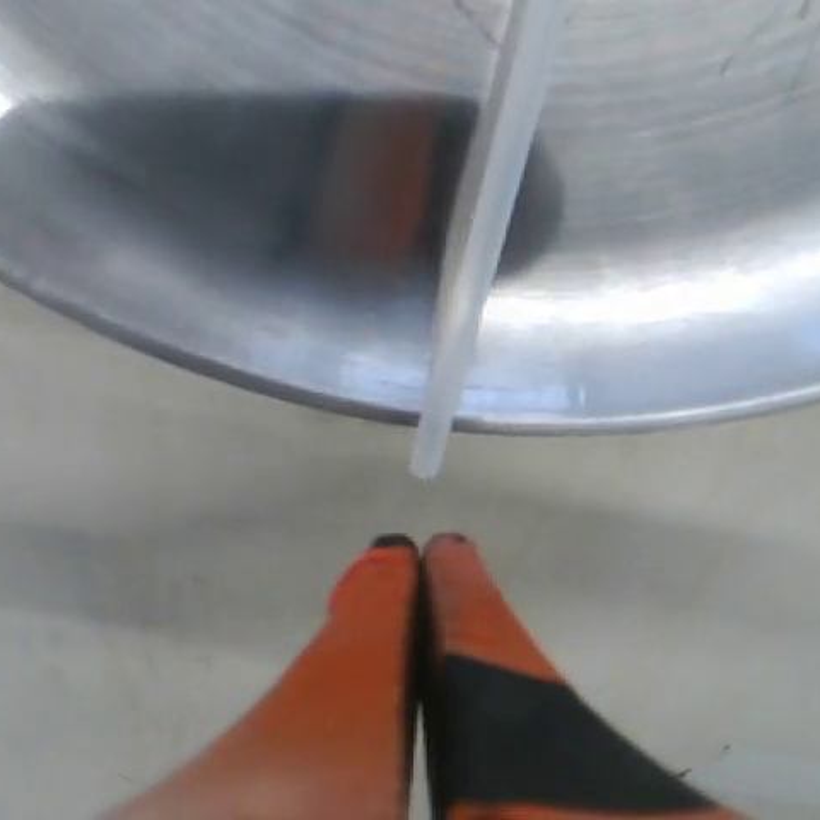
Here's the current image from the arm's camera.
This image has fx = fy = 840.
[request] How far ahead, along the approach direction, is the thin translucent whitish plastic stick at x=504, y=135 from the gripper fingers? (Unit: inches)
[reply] 0.8
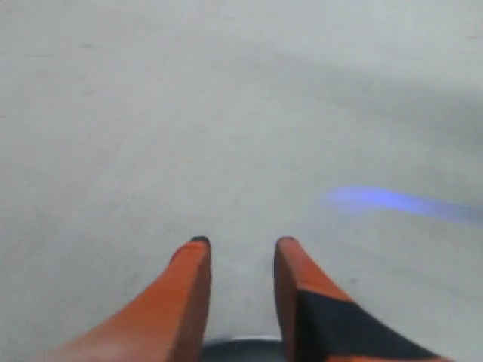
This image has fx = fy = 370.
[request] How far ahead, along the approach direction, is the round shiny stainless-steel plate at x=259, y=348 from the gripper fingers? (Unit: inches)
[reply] 3.3
